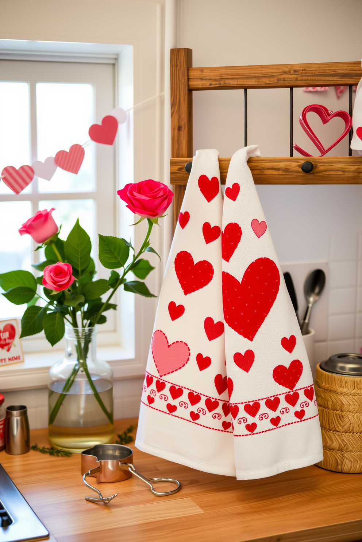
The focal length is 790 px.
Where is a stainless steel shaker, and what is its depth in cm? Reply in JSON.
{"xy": [16, 430], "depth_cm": 128.0}
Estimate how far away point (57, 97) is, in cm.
144.5
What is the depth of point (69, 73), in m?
1.44
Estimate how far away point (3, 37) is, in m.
1.29
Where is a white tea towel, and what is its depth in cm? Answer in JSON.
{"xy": [262, 343], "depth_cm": 114.6}
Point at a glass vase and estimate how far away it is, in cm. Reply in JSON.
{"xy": [81, 394], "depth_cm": 129.5}
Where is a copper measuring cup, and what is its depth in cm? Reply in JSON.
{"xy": [115, 468], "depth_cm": 119.6}
